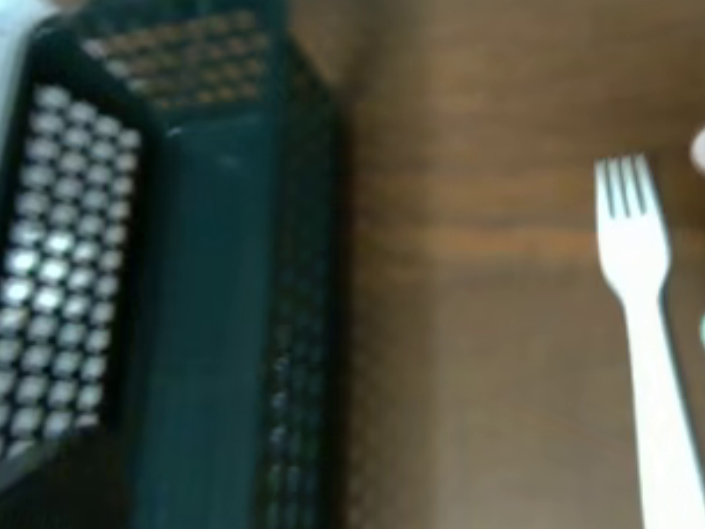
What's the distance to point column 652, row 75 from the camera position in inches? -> 12.0
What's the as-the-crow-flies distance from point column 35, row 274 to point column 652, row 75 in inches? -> 10.7
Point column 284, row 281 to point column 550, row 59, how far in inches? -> 6.1
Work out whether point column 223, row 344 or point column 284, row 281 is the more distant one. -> point column 223, row 344
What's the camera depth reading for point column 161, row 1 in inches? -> 12.2
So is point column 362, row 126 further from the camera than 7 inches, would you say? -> yes
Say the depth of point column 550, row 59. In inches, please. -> 12.9
